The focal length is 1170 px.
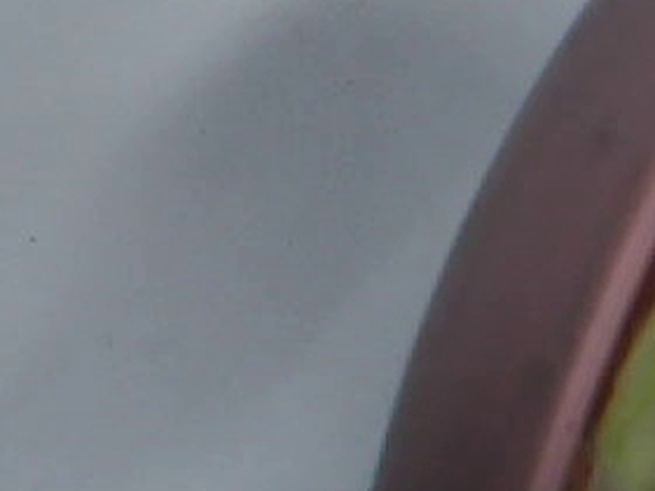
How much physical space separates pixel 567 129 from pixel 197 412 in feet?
0.756

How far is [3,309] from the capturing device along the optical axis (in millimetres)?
272

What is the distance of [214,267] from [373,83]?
6.9cm

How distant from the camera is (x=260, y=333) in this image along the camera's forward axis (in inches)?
12.49

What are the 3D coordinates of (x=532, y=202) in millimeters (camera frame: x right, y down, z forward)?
(16, -3, 92)

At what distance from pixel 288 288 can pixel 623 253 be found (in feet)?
0.790

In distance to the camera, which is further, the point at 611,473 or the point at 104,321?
the point at 104,321

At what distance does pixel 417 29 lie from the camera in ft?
1.084

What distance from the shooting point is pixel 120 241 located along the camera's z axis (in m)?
0.286

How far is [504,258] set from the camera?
9.2 centimetres

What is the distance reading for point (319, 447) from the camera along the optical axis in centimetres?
33.9

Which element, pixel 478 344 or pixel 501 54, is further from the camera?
pixel 501 54

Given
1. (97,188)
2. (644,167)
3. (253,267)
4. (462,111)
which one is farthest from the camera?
(462,111)

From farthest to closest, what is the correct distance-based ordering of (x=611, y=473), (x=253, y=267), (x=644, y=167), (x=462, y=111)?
1. (x=462, y=111)
2. (x=253, y=267)
3. (x=611, y=473)
4. (x=644, y=167)

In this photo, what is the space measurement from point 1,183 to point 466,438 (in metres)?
0.198

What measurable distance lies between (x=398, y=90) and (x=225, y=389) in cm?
9.7

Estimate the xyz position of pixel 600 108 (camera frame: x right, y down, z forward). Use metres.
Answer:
(0.021, -0.011, 0.090)

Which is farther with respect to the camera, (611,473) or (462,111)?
(462,111)

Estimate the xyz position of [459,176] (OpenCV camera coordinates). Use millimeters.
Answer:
(40, -21, 352)

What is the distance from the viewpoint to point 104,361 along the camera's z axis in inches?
11.40

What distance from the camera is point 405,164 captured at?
1.109ft

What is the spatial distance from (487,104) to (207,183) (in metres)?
0.101

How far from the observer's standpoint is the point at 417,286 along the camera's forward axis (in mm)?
350
